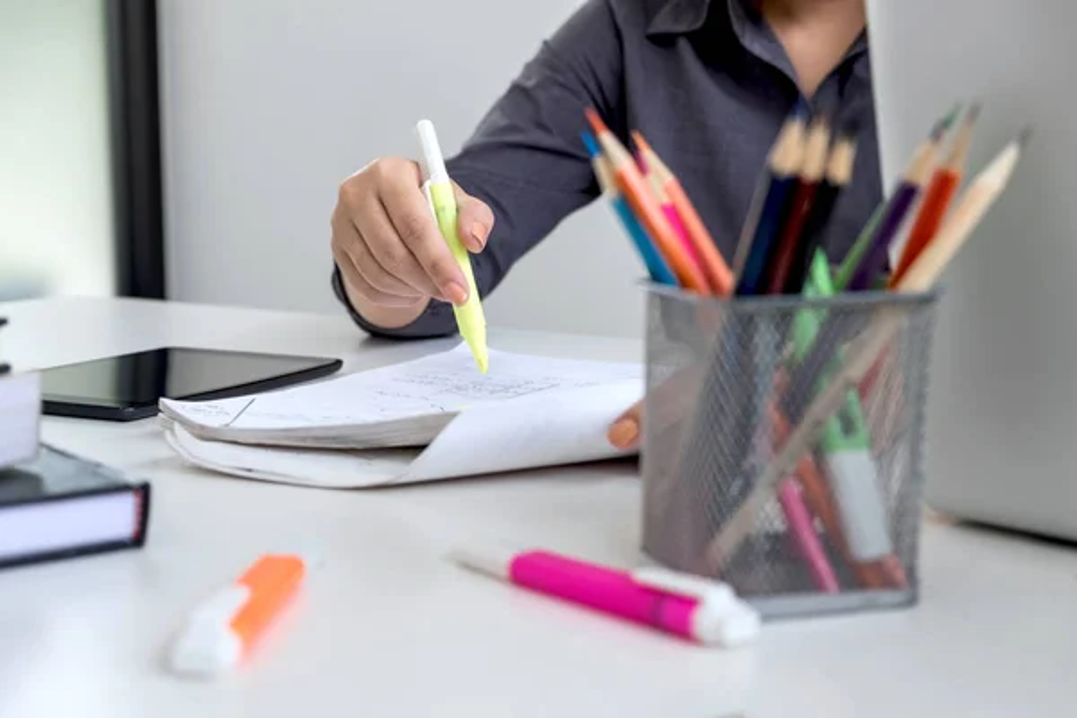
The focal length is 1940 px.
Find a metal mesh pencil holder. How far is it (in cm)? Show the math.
Location: (745, 426)
Edges: (738, 300), (839, 609)
Span in pixels = √((839 − 738)² + (609 − 300)²) = 325 px
Physical span ≈ 10.5 cm
Depth = focal length × physical span / span in pixels = 1940 × 10.5 / 325 = 62.7 cm
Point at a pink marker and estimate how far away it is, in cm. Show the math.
Location: (627, 595)
Edges: (455, 555), (760, 623)
Span in pixels = √((760 − 455)² + (623 − 555)²) = 312 px
Physical span ≈ 10.0 cm
Depth = focal length × physical span / span in pixels = 1940 × 10.0 / 312 = 62.2 cm
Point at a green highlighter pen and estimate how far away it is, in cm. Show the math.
Location: (848, 446)
Edges: (815, 255), (873, 560)
Span in pixels = √((873 − 815)² + (560 − 255)²) = 310 px
Physical span ≈ 9.9 cm
Depth = focal length × physical span / span in pixels = 1940 × 9.9 / 310 = 62.0 cm
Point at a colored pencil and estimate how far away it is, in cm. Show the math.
Location: (871, 345)
Edges: (706, 568), (1029, 133)
Span in pixels = √((1029 − 706)² + (568 − 133)²) = 542 px
Physical span ≈ 17.2 cm
Depth = focal length × physical span / span in pixels = 1940 × 17.2 / 542 = 61.6 cm
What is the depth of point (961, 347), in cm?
71.0
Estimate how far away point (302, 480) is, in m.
0.80
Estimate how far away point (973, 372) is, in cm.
70.8
